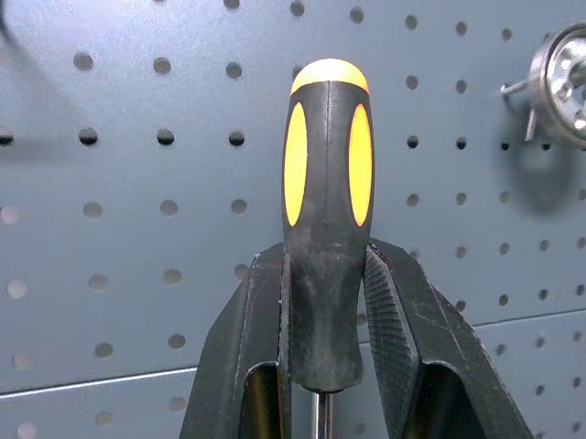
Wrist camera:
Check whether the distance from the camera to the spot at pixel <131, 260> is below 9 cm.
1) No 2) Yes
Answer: 1) No
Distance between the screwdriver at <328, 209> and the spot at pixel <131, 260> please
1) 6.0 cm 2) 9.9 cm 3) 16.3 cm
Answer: 2) 9.9 cm
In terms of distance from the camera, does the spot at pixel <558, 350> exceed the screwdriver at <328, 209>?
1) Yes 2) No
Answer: 1) Yes
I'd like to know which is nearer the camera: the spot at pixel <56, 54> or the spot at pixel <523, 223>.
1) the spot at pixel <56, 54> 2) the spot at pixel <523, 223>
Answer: 1) the spot at pixel <56, 54>
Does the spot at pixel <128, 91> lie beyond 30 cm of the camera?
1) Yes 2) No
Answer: 2) No
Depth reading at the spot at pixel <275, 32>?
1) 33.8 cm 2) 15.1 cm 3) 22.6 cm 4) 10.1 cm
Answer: 2) 15.1 cm
